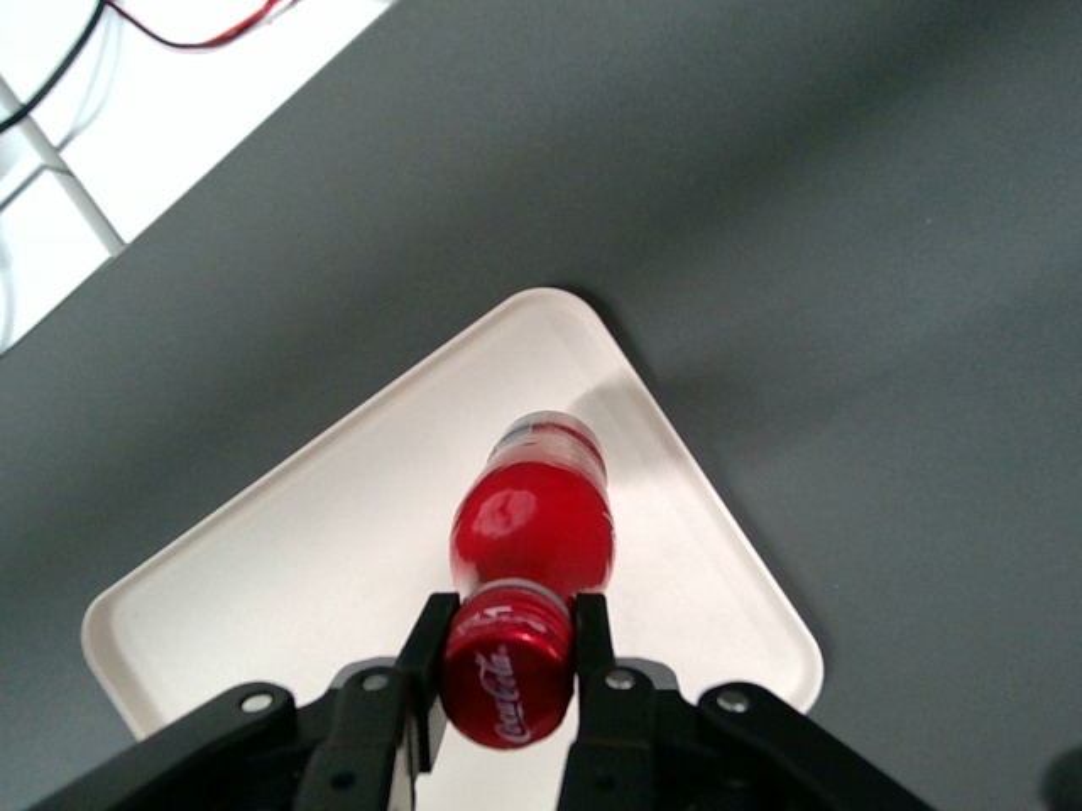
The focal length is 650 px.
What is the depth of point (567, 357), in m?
0.34
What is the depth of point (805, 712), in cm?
33.9
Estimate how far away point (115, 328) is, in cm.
38.0
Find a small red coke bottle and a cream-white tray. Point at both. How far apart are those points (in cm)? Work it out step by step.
Small red coke bottle: pixel (531, 533), depth: about 15.5 cm
Cream-white tray: pixel (289, 575), depth: about 37.3 cm
Gap in the image plane: about 16.0 cm
Depth gap = 37.3 - 15.5 = 21.8 cm
Straight-line distance = sqrt(gap in the image plane^2 + depth gap^2) = sqrt(16.0^2 + 21.8^2) = 27.0 cm
